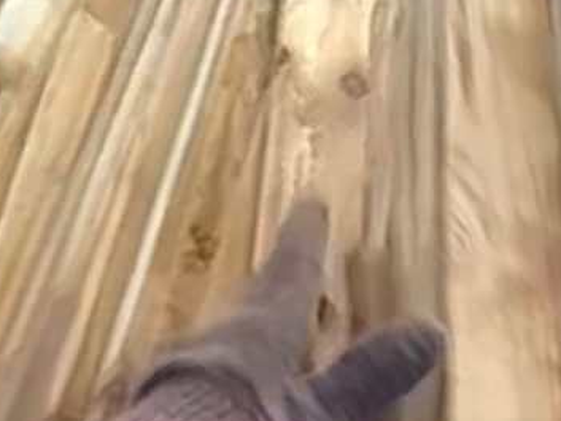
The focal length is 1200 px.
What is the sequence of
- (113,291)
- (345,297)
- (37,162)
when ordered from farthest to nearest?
(37,162)
(113,291)
(345,297)

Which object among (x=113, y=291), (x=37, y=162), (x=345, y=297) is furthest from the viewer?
(x=37, y=162)

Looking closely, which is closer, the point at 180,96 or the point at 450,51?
the point at 450,51

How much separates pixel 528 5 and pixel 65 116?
29.5cm

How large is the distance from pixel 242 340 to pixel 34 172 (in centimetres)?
27.3

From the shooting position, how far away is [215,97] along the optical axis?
78.2 cm

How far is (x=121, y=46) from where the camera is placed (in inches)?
32.22

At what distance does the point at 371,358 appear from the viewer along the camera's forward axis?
1.585 feet

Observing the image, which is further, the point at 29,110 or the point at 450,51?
the point at 29,110

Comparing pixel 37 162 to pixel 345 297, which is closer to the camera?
pixel 345 297

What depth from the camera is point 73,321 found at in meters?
0.656

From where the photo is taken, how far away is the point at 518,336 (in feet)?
1.678

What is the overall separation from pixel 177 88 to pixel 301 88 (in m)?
0.082

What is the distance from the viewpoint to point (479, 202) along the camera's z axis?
0.555 m

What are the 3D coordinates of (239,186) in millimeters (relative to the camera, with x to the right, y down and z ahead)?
(-25, -14, 738)

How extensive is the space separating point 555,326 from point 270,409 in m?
0.137

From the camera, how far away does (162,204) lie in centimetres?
71.1

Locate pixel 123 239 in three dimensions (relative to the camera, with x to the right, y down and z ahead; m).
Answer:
(-0.088, 0.016, 0.693)

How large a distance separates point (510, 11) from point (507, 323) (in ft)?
0.680

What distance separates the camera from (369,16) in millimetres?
859

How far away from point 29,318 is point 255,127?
199 mm

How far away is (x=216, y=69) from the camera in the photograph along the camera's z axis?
0.796 metres

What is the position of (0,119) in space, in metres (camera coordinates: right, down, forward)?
(-0.174, -0.056, 0.775)
